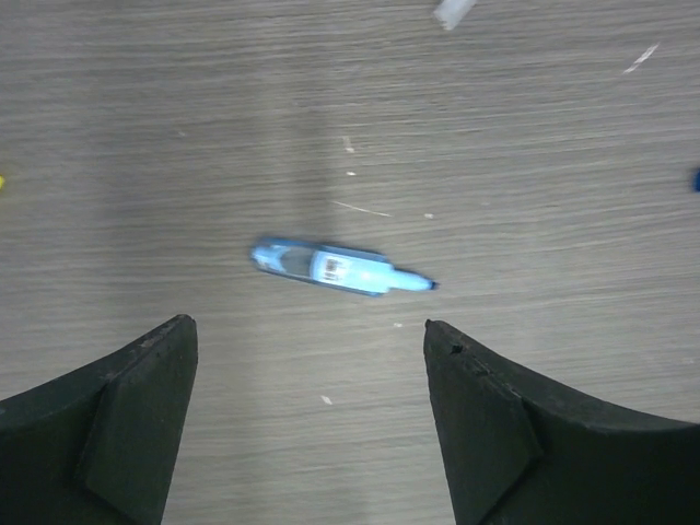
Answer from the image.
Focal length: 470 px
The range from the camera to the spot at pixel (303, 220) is 11.6 in.
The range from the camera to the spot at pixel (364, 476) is 13.0 in.
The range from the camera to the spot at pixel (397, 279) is 11.7 in.
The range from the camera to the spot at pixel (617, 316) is 12.9 in.
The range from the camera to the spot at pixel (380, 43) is 11.1 in.
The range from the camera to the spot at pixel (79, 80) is 10.5 in.
